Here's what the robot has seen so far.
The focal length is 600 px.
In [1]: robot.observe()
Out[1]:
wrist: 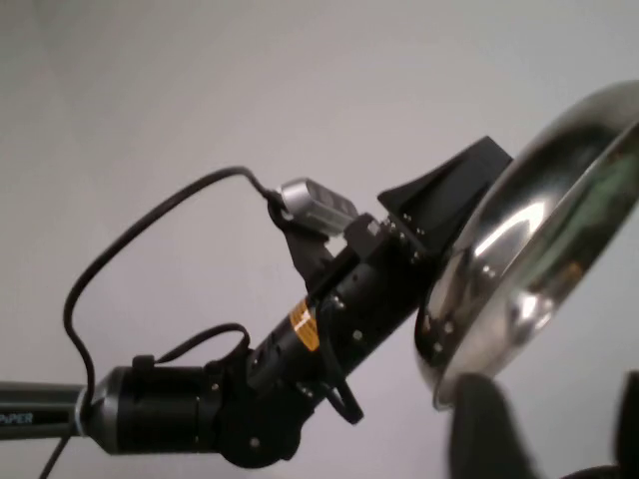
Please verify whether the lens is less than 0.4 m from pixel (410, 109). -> No.
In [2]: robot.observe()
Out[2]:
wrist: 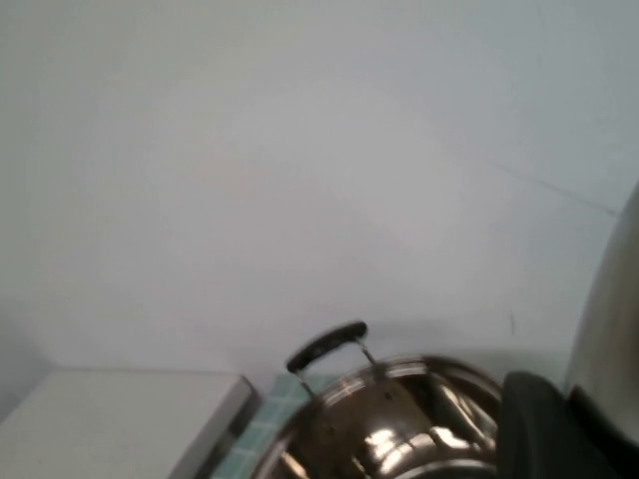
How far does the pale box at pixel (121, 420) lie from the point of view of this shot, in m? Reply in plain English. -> Maybe 0.941 m.
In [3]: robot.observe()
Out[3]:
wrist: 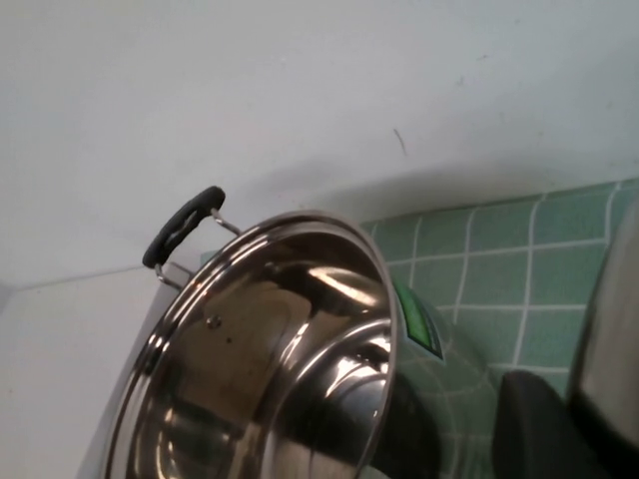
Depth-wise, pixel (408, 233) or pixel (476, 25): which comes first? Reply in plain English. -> Pixel (476, 25), it seems.
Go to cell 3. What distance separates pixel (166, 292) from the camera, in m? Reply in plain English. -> About 0.743 m.
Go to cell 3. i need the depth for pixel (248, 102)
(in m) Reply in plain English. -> I'd estimate 0.413 m.
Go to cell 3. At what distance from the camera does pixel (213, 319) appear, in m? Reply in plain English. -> About 0.405 m.
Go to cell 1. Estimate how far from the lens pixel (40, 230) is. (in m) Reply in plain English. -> It's 1.123 m away.
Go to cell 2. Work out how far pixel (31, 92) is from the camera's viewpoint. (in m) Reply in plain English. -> Its depth is about 0.664 m.
